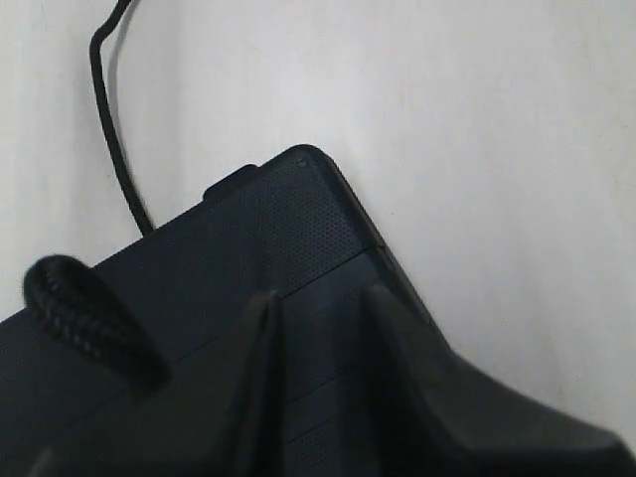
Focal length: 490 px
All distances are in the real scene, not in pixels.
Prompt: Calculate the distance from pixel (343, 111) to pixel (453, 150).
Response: Close to 2.7 inches.

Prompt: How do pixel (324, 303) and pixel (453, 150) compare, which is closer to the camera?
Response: Going with pixel (324, 303).

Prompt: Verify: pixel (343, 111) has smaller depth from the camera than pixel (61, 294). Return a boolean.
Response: false

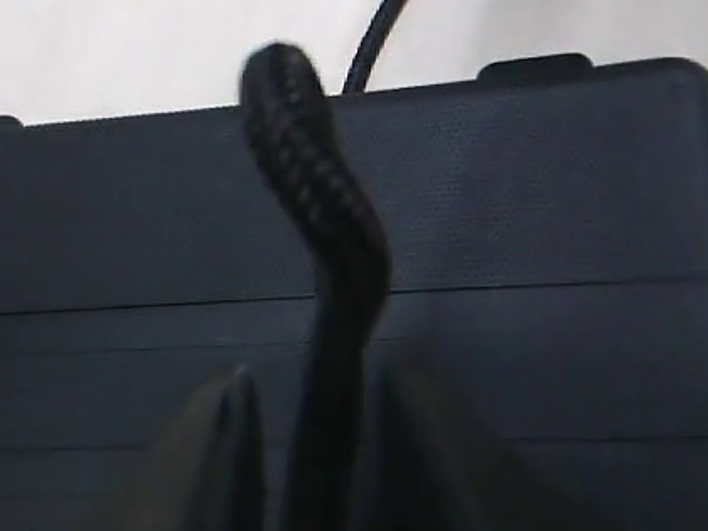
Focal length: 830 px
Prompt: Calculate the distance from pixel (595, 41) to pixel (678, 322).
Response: Close to 4.8 inches.

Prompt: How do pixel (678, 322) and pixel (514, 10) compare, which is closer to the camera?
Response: Going with pixel (678, 322).

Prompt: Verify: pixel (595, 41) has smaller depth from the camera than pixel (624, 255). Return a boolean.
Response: false

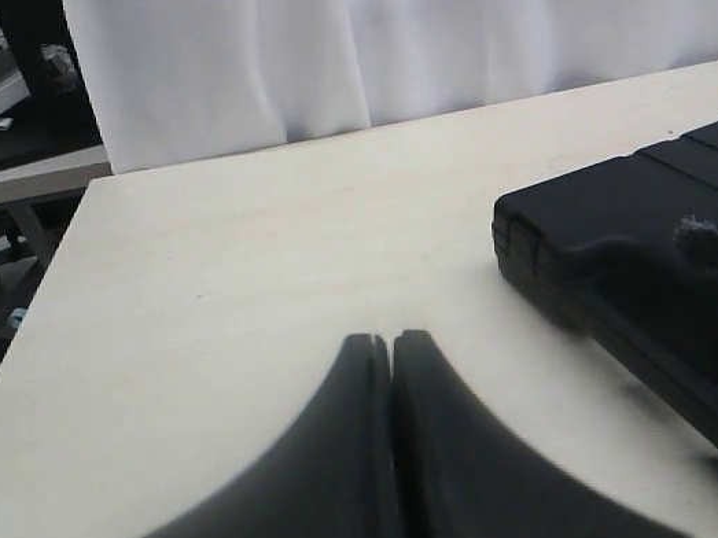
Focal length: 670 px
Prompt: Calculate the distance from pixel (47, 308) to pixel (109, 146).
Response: Close to 8.6 inches.

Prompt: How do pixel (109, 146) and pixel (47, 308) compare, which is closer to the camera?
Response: Going with pixel (47, 308).

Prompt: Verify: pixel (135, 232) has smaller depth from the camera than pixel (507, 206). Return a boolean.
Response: false

